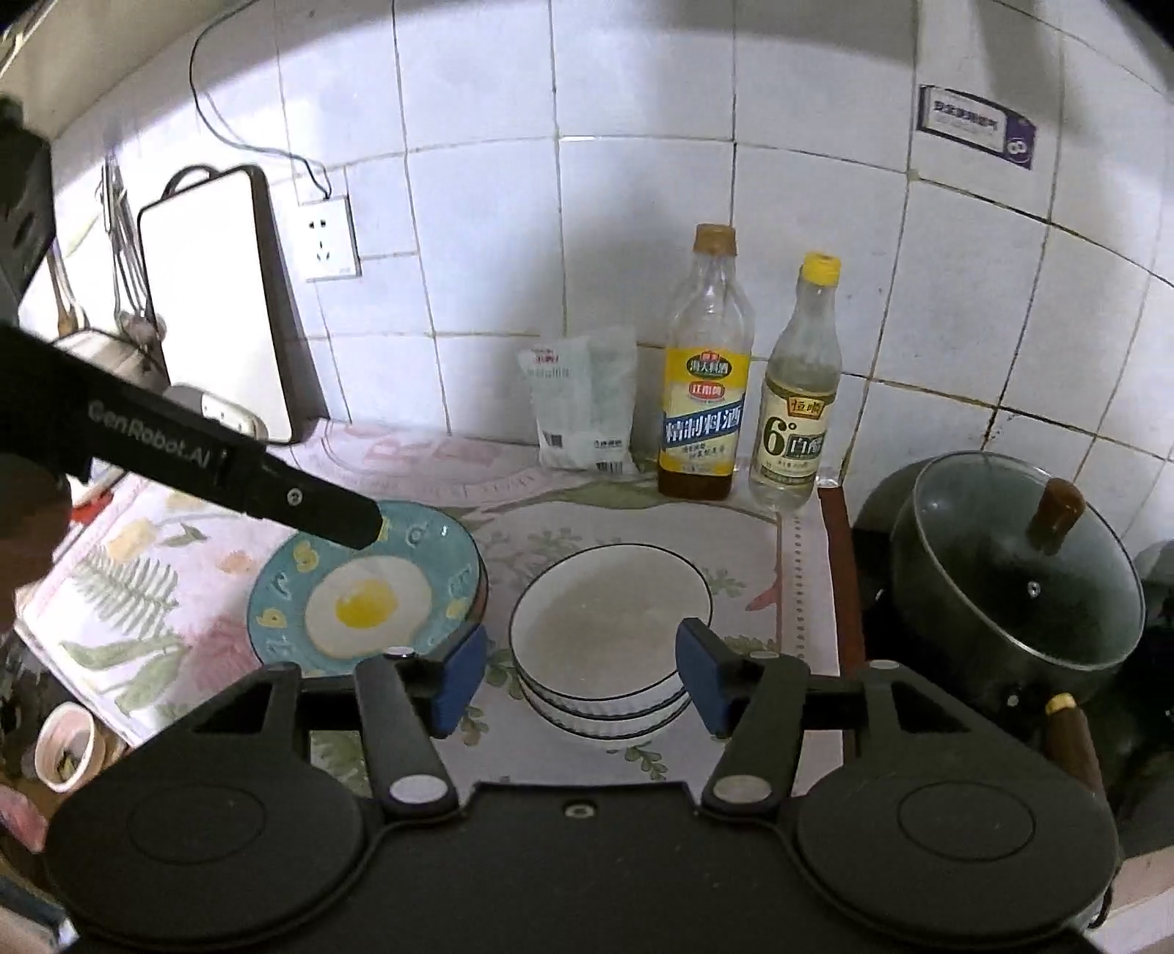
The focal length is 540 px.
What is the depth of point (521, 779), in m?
0.33
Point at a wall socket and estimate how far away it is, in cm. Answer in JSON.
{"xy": [332, 240], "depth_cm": 50.9}
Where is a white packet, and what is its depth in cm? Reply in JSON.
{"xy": [587, 402], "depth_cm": 53.4}
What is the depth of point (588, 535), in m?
0.51
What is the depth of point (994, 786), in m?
0.05
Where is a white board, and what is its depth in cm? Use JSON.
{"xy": [211, 294], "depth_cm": 55.4}
